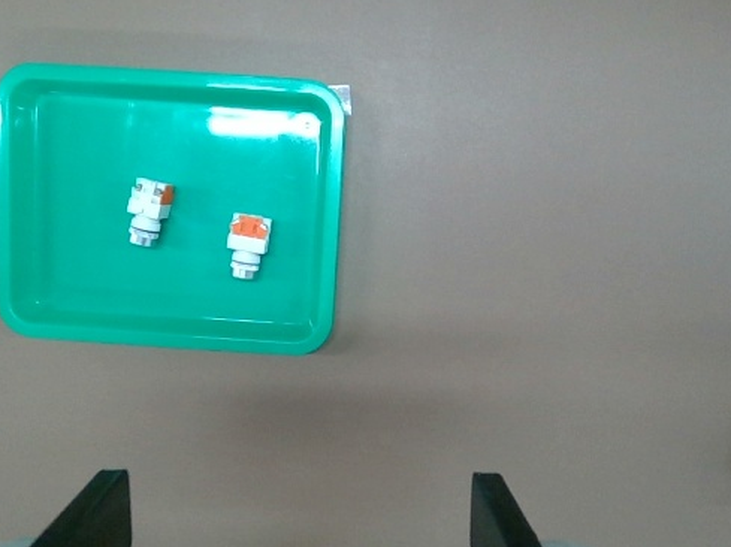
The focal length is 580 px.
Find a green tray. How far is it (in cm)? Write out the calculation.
Position in the image: (247, 144)
Opposite edges: (156, 344), (172, 71)
Size in pixels = √((172 − 156)² + (344 − 71)²) = 273 px
Real size ≈ 26.4 cm
Depth = focal length × real size ÷ size in pixels = 580 × 26.4 ÷ 273 = 56.1 cm
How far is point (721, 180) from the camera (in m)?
0.563
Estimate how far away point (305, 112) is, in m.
0.562
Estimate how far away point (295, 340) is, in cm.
56.9
